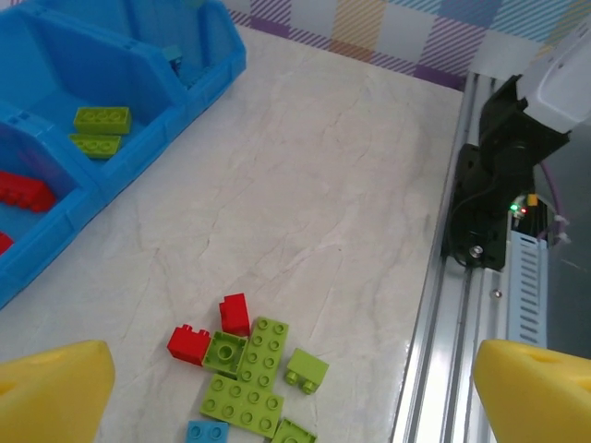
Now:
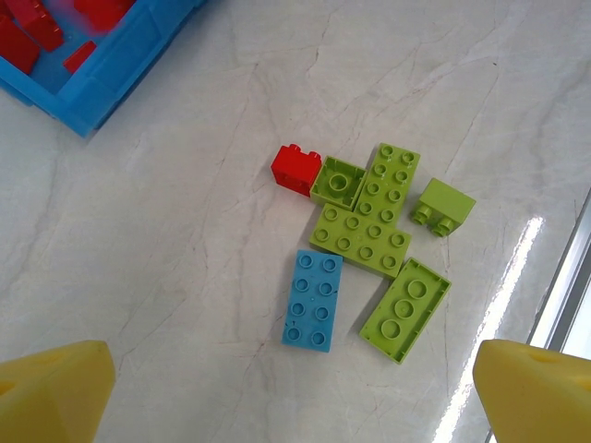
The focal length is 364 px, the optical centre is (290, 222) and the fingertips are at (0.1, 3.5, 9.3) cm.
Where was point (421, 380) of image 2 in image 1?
out of view
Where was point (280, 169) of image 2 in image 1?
[174, 348]
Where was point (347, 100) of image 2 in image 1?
[232, 279]
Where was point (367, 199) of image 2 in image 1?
[247, 367]
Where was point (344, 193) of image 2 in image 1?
[231, 360]
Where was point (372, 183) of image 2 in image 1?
[252, 352]
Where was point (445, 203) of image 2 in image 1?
[306, 369]
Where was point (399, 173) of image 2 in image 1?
[273, 343]
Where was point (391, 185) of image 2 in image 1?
[266, 353]
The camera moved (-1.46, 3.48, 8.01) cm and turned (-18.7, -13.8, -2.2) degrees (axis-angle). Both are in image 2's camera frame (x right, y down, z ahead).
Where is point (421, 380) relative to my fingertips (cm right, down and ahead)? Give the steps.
Same point in image 1: out of view, so can't triangulate
Depth ~ 23.5 cm
Right of the camera ~ 8.6 cm
Down from the camera ~ 10.3 cm
Offset = (right, down, depth) - fingertips = (8.6, 10.3, 23.5) - (0.1, 3.5, 9.3) = (8.5, 6.8, 14.2) cm
Between the fingers? no
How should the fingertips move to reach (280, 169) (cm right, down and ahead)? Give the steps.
Same point in image 1: (174, 348)
Lens distortion: small
Without the rotation = (174, 348) rotated by (18.7, 13.8, 2.2) degrees = (267, 219)
Shift in y = 219 - 169 = 50 px
Pixels from centre = 219 - 222 = -3 px
Depth = (focal length * move down - pixels from centre * move ahead) / shift = (364 * 3.48 - (-3) * 8.01) / 50 = (1266.72 - (-24.03)) / 50 = 1290.75 / 50 = 25.8 cm
Right of the camera = (x - centre x) * depth / focal length = (280 - 290) * 25.8 / 364 = -0.7 cm
Down from the camera = (y - centre y) * depth / focal length = (169 - 222) * 25.8 / 364 = -3.8 cm
Offset = (right, down, depth) - fingertips = (-0.7, -3.8, 25.8) - (0.1, 3.5, 9.3) = (-0.8, -7.3, 16.5) cm
Between the fingers? no
